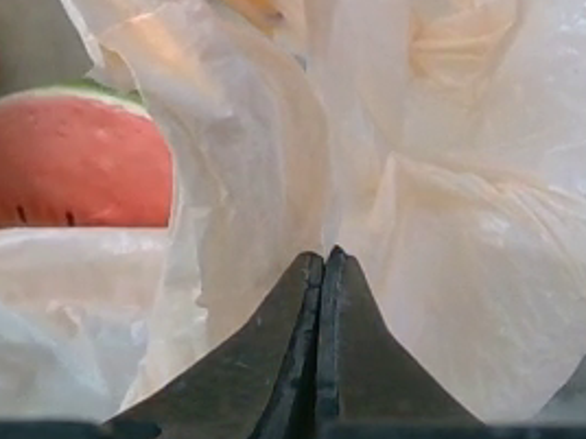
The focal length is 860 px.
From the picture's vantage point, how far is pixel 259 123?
15.4 cm

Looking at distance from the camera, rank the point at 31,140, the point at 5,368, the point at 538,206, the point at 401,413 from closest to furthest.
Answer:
the point at 401,413, the point at 538,206, the point at 5,368, the point at 31,140

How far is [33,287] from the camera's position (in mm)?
244

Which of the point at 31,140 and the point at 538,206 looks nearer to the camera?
the point at 538,206

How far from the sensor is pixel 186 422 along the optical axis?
0.261 ft

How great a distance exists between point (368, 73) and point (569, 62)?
0.137ft

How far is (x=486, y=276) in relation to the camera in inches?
6.83

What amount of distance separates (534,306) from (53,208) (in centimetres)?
17.8

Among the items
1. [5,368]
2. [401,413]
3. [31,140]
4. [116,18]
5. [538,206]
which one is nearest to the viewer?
[401,413]

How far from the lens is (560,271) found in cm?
16.8

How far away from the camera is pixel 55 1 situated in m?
0.349

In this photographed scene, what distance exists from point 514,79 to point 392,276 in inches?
1.90

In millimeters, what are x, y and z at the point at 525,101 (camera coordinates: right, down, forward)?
(48, -24, 173)

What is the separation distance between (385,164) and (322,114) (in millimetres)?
18

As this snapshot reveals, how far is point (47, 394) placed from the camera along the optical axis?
252 mm

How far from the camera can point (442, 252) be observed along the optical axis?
176mm

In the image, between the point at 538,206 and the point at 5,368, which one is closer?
the point at 538,206

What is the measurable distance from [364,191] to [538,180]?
1.41 inches

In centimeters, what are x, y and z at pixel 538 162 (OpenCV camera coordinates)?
(5.0, -1.2, 17.1)

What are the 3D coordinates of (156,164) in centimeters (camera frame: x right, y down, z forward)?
(-4.3, -1.8, 27.9)

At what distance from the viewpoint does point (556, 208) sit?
167 millimetres

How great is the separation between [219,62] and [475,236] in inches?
2.49

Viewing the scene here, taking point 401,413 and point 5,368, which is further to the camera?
point 5,368
